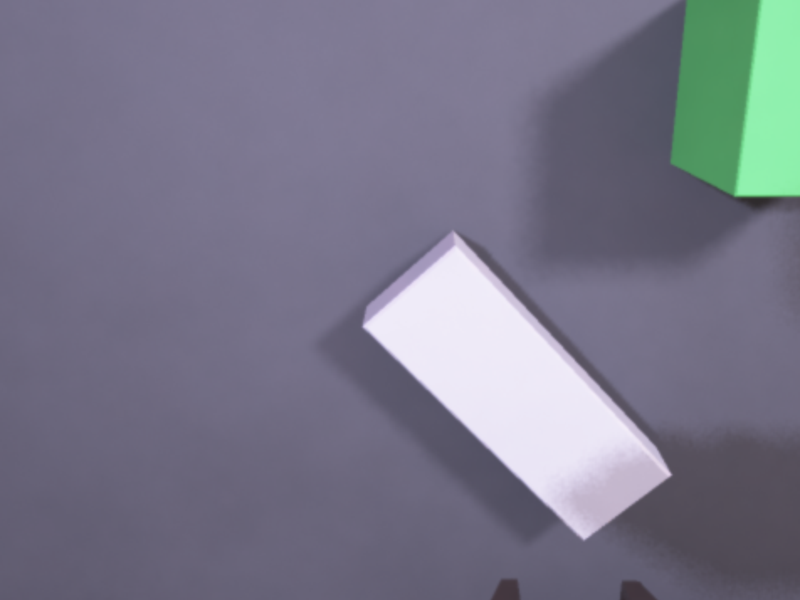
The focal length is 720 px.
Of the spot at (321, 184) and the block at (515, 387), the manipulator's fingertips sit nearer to the block at (515, 387).
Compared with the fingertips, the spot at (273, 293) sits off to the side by 0.079 metres left.
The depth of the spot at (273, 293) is 0.237 metres.
